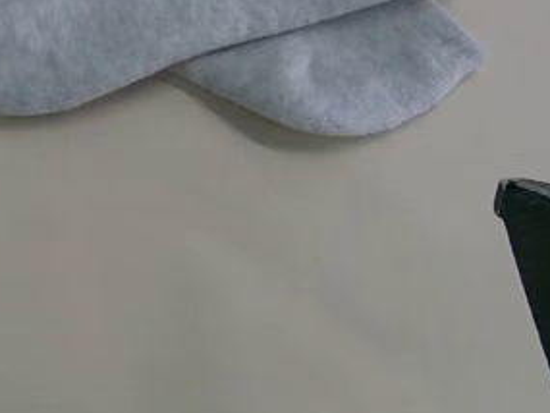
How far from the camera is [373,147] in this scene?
205 mm

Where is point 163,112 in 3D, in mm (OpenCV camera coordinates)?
(-30, -25, 199)

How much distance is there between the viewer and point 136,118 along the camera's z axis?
0.646 feet

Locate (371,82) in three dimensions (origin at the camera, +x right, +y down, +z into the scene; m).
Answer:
(0.025, -0.034, 0.209)

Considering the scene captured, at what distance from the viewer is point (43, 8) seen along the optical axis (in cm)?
20.1

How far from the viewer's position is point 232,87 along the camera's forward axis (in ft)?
0.663

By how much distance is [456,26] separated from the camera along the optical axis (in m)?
0.218

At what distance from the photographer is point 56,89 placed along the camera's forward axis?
19.5 cm

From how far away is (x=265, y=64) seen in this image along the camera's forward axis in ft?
0.674

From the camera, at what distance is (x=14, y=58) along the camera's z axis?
19.7 centimetres

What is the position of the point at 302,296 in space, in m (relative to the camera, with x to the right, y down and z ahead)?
(0.005, 0.020, 0.177)

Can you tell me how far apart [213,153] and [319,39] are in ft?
0.149

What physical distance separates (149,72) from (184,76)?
0.034ft

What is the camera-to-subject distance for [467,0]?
0.228 metres
